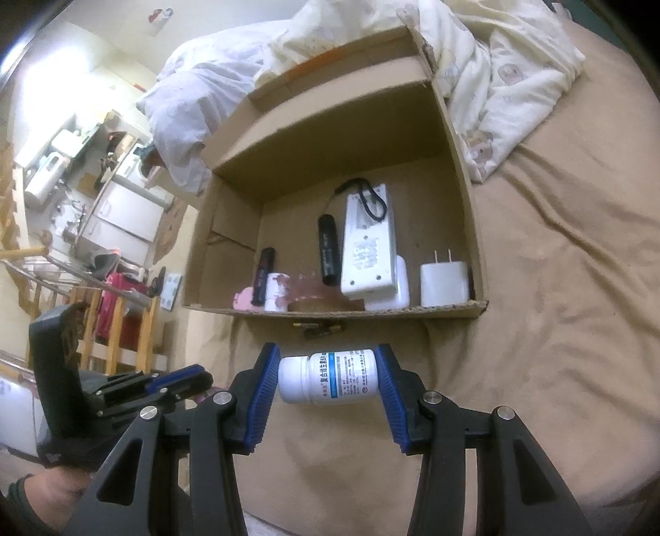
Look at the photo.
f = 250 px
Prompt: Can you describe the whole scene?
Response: A cardboard box with a few small items, including a white plug adapter, sits on a tan cloth with rumpled pale bedding behind it. In front of it, a black gripper with blue pads grips a small white bottle. On the left, a hand is visible near a black device, and a cluttered room stretches into the background.

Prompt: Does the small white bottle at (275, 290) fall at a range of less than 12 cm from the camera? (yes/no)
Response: No.

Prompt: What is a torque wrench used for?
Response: Tightening bolts to a set torque

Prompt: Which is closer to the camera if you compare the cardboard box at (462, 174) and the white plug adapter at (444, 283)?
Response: cardboard box

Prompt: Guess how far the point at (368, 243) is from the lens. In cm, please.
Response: 21.6

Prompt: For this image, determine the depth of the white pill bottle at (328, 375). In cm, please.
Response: 10.6

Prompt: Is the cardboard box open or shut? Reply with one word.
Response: Open

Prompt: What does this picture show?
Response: A black gripper with blue pads holds a small white labelled bottle in front of a cardboard box containing several small items.

